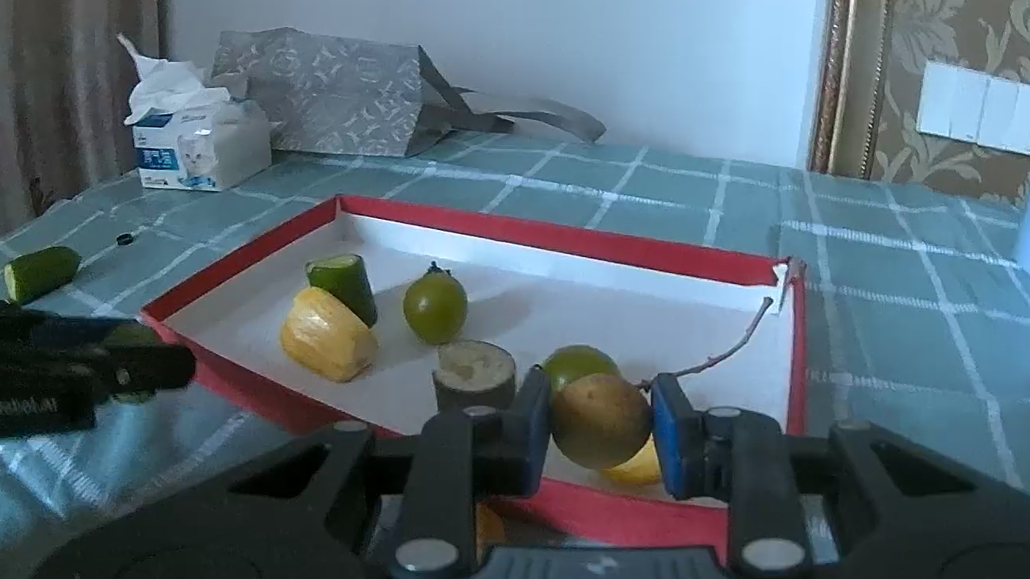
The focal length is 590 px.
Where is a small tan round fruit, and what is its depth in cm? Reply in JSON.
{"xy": [602, 419], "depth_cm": 12.4}
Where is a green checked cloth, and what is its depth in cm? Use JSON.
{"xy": [1020, 388], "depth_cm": 27.6}
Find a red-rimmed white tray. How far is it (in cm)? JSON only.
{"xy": [659, 305], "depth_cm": 34.4}
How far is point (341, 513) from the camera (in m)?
0.065
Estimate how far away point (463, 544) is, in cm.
5.9
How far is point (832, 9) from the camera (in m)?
0.614
